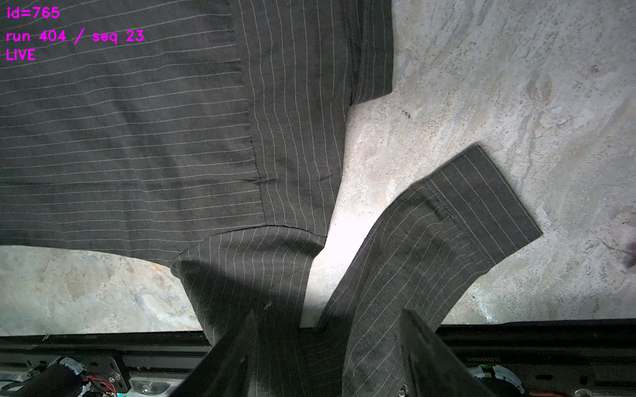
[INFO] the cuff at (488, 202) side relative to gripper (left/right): Right.
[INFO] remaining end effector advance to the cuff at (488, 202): 4.6 in.
